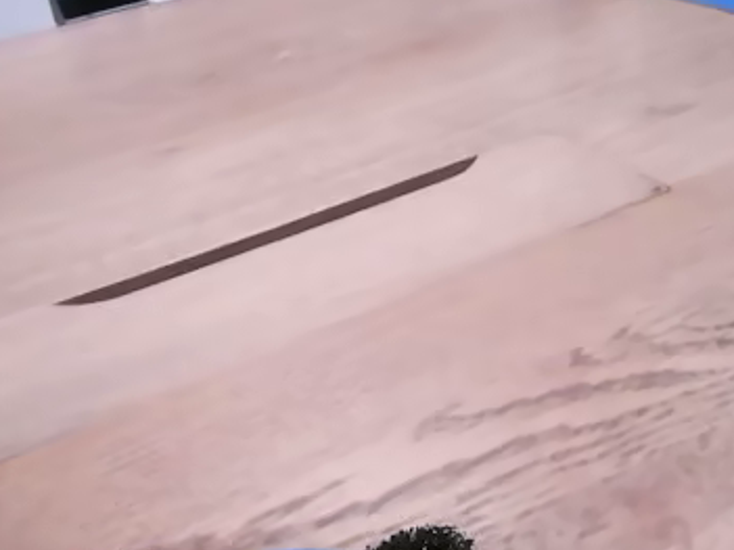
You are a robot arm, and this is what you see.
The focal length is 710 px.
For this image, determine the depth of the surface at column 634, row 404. 9 in
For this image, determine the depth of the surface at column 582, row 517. 8 in
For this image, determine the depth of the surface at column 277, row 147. 17 in
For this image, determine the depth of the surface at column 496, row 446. 9 in
